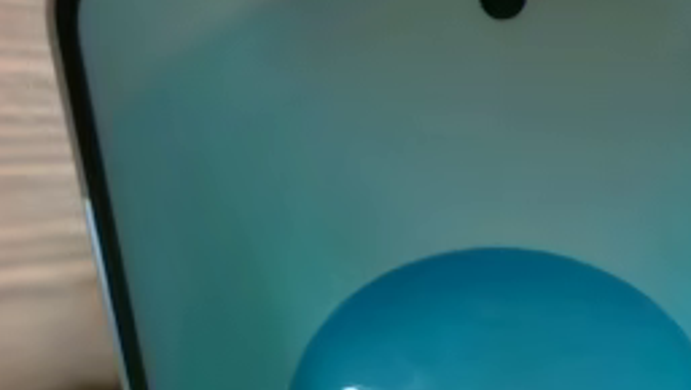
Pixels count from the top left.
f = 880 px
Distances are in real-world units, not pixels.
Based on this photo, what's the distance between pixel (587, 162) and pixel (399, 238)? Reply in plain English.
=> Pixel (587, 162) and pixel (399, 238) are 17 mm apart.
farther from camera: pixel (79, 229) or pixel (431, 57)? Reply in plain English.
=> Between pixel (431, 57) and pixel (79, 229), the one that lies farther from the camera is pixel (79, 229).
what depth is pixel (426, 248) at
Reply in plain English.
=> The camera's distance to pixel (426, 248) comes out to 75 mm.
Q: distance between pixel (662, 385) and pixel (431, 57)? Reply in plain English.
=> Between pixel (662, 385) and pixel (431, 57), the distance is 36 mm.
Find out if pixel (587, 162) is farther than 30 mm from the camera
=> yes
